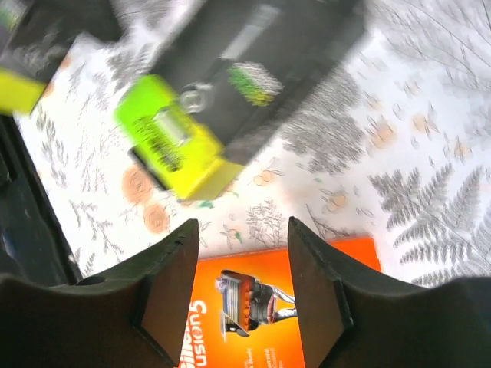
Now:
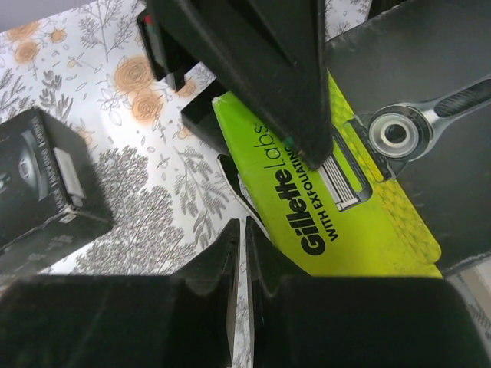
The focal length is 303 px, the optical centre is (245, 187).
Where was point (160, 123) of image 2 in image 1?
out of view
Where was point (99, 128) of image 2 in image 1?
out of view
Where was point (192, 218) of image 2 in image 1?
out of view
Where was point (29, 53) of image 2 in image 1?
out of view
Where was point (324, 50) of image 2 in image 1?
moved
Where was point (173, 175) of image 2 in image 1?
out of view
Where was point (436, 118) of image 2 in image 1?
out of view
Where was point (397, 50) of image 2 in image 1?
out of view
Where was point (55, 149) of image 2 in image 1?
out of view
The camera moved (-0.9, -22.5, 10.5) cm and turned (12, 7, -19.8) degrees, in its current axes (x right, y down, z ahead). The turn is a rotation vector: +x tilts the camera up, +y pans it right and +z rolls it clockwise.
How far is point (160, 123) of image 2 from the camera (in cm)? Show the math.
Same point in image 1: out of view, so can't triangulate
Depth ~ 26.5 cm
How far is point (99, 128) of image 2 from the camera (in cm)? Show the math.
Same point in image 1: out of view, so can't triangulate
Depth ~ 27.5 cm
